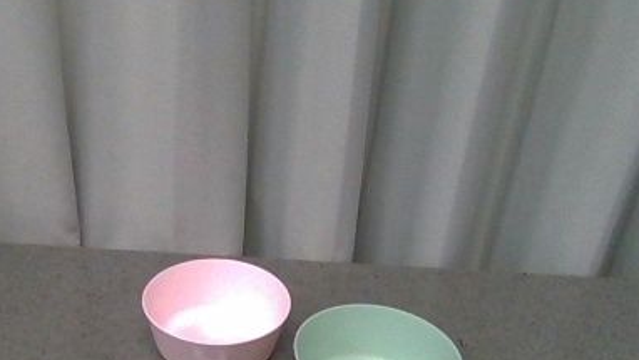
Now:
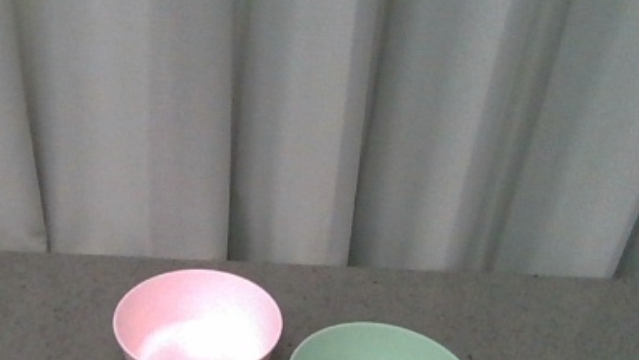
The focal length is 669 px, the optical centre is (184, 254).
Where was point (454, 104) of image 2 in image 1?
[448, 115]
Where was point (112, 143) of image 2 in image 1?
[142, 147]
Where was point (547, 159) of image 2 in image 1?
[535, 167]
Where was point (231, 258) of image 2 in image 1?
[246, 254]
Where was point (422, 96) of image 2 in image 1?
[419, 108]
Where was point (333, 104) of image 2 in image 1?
[339, 114]
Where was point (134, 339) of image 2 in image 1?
[161, 315]
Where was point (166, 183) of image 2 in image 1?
[189, 184]
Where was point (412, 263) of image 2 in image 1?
[412, 261]
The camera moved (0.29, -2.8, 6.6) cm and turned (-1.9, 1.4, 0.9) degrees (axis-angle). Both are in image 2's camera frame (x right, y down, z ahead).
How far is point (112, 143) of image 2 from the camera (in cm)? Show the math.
Match in image 1: (142, 147)
Lens distortion: small
Corrected for the turn = (142, 147) rotated by (1.9, -1.4, -0.9) degrees = (123, 125)
Parallax in y = 125 - 143 = -18 px
Pixels from centre = 125 - 254 = -129 px
Depth = (focal length * move down - pixels from centre * move ahead) / parallax = (669 * (-2.8) - (-129) * 6.6) / (-18) = (-1873.2 - (-851.4)) / (-18) = -1021.8 / (-18) = 56.8 cm
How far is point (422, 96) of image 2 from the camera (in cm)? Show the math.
Match in image 1: (419, 108)
Lens distortion: small
Corrected for the turn = (419, 108) rotated by (1.9, -1.4, -0.9) degrees = (400, 82)
Parallax in x = 400 - 422 = -22 px
Pixels from centre = 400 - 184 = 216 px
Depth = (focal length * move right - pixels from centre * move ahead) / parallax = (669 * 0.29 - 216 * 6.6) / (-22) = (194.01 - 1425.6) / (-22) = -1231.59 / (-22) = 56.0 cm
